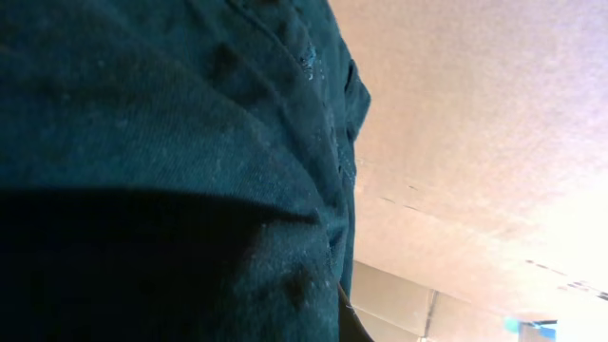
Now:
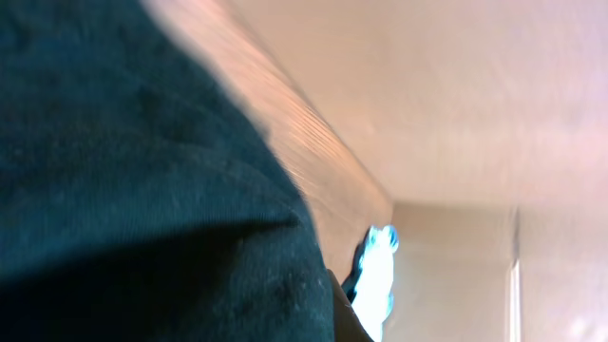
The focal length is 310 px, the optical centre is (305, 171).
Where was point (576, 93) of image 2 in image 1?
[516, 219]
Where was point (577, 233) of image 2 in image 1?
[475, 324]
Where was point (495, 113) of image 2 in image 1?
[460, 213]
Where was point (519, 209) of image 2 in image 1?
[438, 290]
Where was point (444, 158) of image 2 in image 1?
[404, 231]
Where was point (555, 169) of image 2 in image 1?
[480, 267]
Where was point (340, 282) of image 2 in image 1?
hidden
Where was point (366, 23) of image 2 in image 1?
[408, 123]
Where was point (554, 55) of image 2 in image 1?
[514, 191]
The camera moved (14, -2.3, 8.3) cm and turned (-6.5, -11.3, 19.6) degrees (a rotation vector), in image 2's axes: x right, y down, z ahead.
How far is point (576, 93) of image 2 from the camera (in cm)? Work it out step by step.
Match in image 1: (516, 219)
Lens distortion: small
Corrected for the turn = (516, 219) rotated by (6.5, 11.3, -19.6) degrees = (619, 91)
Disparity in x = 619 - 576 = 43 px
Pixels from centre = 619 - 305 = 314 px
Depth = (focal length * move right - pixels from centre * move ahead) / disparity = (310 * 14 - 314 * 8.3) / 43 = (4340 - 2606.2) / 43 = 1733.8 / 43 = 40.3 cm
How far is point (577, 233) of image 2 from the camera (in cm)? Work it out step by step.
Match in image 1: (475, 324)
Lens distortion: small
Corrected for the turn = (475, 324) rotated by (6.5, 11.3, -19.6) degrees = (598, 220)
Disparity in x = 598 - 577 = 21 px
Pixels from centre = 598 - 305 = 293 px
Depth = (focal length * move right - pixels from centre * move ahead) / disparity = (310 * 14 - 293 * 8.3) / 21 = (4340 - 2431.9) / 21 = 1908.1 / 21 = 90.9 cm
